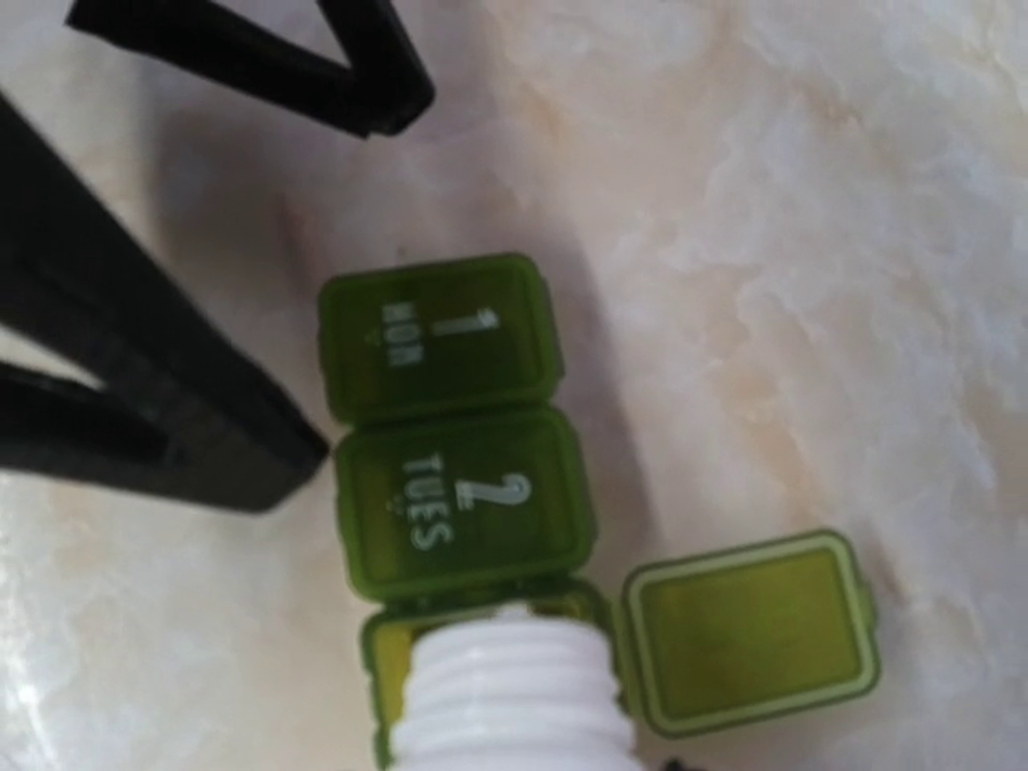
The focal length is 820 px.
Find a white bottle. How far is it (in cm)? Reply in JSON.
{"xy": [511, 691], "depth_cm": 8.6}
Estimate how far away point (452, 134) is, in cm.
18.4
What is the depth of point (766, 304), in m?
0.173
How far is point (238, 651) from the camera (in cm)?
14.5
